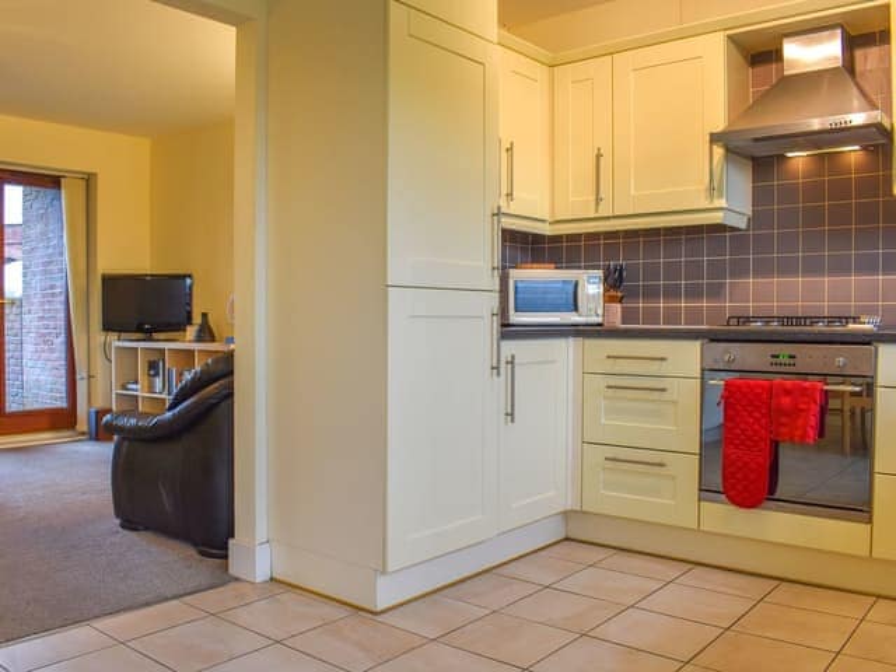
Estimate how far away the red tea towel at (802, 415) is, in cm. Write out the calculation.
Edge pixels: (799, 379), (800, 444)
Real size: about 23.1 cm
Apparent size = sqrt((800 - 799)^2 + (444 - 379)^2) = 65 px
Focal length: about 810 px
Depth = focal length * real size / apparent size = 810 * 23.1 / 65 = 287.9 cm
